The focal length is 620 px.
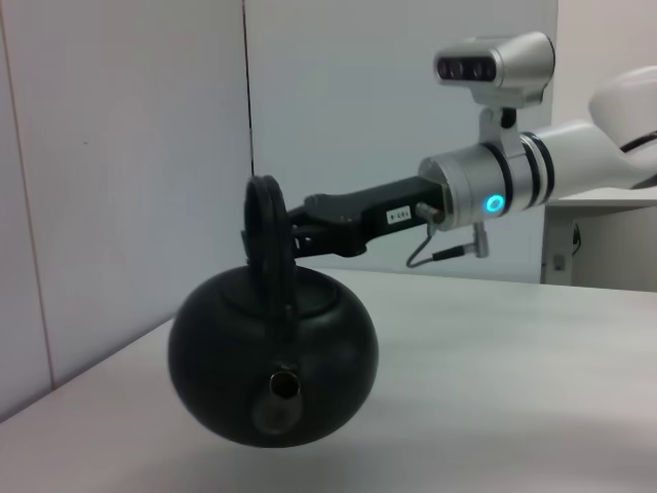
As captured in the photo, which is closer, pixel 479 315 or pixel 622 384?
pixel 622 384

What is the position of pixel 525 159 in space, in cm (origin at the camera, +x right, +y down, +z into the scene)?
(14.1, -6.2, 43.5)

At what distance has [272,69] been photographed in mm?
862

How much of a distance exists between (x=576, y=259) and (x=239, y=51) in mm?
1534

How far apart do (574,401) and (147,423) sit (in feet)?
1.12

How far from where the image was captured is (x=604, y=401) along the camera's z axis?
505mm

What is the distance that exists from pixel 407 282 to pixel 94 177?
41.8 cm

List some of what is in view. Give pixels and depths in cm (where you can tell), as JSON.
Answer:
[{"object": "handle", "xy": [265, 220]}, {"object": "teapot", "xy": [271, 358], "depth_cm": 33.9}, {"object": "pale wall", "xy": [122, 154], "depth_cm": 64.0}]

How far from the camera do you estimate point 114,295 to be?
2.110 feet

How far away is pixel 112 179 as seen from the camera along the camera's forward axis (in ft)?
2.06

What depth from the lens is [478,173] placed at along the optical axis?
0.43 m

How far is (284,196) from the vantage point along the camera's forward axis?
0.90m

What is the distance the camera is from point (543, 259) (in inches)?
74.82

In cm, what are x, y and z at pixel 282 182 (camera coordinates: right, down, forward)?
(-5.6, -9.6, 89.9)

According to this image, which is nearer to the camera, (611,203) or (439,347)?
(439,347)

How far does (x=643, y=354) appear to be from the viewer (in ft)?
1.93

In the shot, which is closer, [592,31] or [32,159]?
[32,159]

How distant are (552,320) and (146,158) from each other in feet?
1.54
